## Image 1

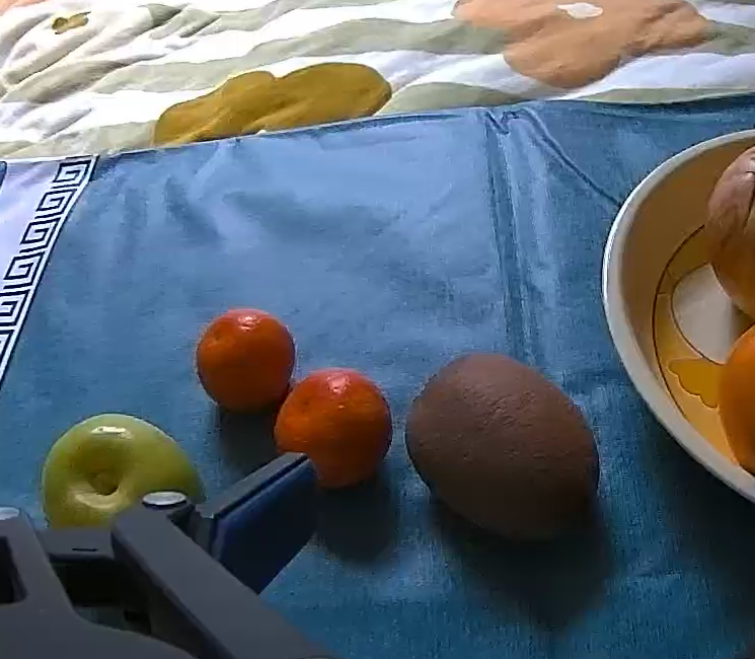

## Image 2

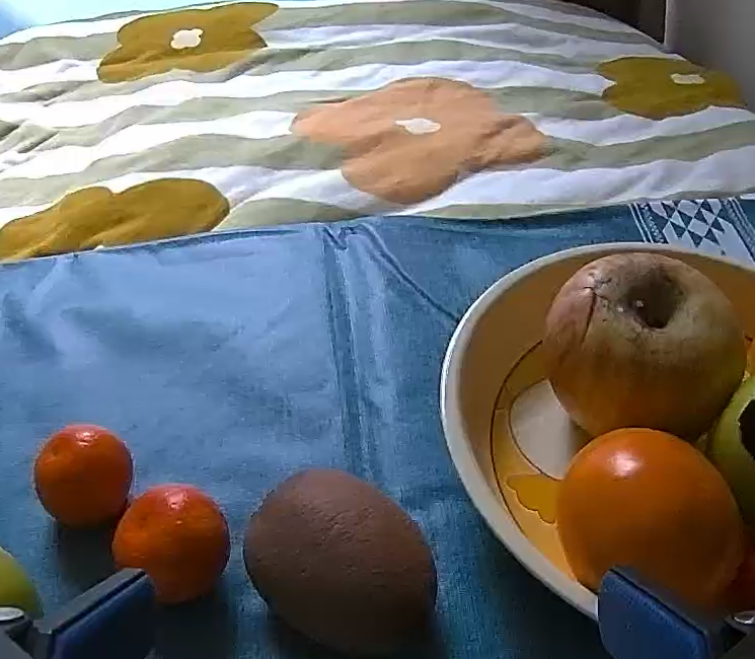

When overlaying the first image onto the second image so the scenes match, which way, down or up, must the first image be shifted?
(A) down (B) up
(A) down
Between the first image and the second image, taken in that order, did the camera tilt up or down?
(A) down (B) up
(B) up
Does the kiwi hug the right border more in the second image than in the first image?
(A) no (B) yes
(A) no
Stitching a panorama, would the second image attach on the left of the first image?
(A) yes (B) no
(B) no
